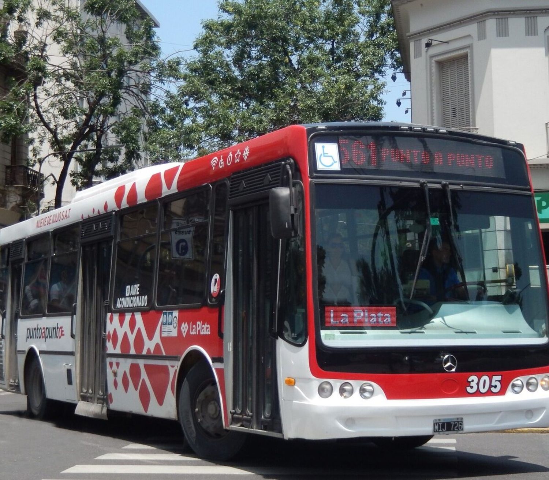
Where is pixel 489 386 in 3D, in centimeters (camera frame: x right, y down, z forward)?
(172, 117, 700)

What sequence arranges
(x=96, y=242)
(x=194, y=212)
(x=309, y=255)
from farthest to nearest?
(x=96, y=242) > (x=194, y=212) > (x=309, y=255)

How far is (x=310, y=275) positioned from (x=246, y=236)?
1198mm

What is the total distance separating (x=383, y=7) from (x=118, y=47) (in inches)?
417

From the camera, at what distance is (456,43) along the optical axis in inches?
824

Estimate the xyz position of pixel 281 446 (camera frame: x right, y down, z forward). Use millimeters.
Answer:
(76, 2194, 9289)

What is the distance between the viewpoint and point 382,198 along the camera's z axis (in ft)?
23.0

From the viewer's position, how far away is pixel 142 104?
26.8 m

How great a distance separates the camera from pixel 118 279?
1018 centimetres

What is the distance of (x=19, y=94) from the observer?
25.2 meters

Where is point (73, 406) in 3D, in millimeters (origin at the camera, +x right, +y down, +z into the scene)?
(-3106, 2579, 13555)

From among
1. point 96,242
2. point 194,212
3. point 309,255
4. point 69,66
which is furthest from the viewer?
point 69,66

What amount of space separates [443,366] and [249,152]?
255 centimetres

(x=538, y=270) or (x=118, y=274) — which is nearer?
(x=538, y=270)

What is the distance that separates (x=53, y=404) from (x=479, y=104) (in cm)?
1232

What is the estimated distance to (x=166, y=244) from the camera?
9156 mm

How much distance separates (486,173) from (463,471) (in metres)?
2.58

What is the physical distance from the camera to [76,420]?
42.4ft

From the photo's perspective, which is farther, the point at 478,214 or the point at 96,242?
the point at 96,242

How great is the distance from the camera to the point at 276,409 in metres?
6.99

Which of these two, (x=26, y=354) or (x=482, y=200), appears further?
(x=26, y=354)

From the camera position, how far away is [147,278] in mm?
9453

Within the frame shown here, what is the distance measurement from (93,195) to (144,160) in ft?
76.1
